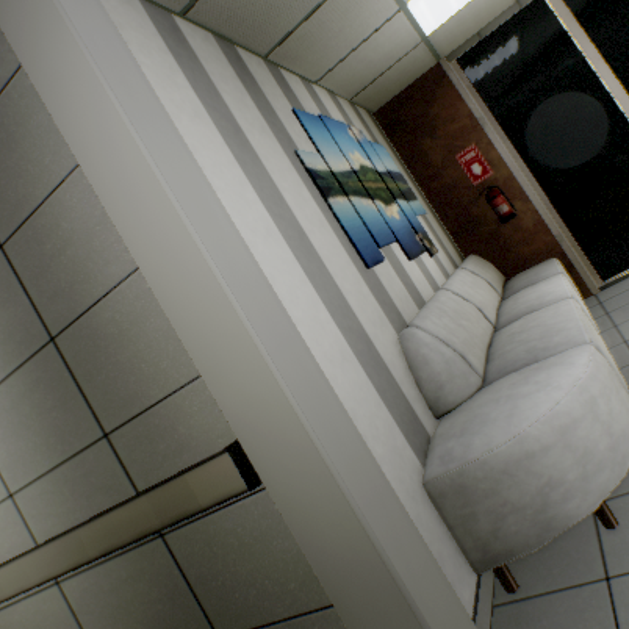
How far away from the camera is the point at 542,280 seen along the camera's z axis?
483 cm

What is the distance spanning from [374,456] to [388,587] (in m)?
0.47

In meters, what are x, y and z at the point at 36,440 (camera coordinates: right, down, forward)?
(-1.32, 0.59, 2.41)

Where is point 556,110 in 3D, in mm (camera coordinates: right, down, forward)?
(2801, -2383, 5678)

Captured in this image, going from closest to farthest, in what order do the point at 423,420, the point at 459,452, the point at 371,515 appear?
the point at 371,515 → the point at 459,452 → the point at 423,420

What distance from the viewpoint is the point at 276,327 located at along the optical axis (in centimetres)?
191

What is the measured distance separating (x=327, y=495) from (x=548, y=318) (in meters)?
2.22

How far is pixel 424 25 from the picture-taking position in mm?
4651

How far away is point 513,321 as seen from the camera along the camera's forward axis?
392 cm

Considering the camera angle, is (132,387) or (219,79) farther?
(219,79)

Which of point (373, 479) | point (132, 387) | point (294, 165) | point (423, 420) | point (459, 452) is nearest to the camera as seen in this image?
point (373, 479)

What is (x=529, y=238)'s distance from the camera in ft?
19.5

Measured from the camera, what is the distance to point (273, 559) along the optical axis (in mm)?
2004

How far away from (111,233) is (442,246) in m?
4.18

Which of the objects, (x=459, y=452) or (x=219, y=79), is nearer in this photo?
(x=459, y=452)

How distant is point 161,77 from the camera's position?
2.22 m

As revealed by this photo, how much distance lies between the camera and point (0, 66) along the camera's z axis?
199 centimetres

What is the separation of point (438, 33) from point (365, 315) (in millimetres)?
3844

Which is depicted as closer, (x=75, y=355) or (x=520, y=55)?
(x=75, y=355)

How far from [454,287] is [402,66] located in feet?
9.04

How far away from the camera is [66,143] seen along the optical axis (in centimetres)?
195

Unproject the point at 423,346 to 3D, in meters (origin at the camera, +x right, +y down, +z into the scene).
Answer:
(0.61, 0.17, 2.85)

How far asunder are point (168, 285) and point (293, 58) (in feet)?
9.18
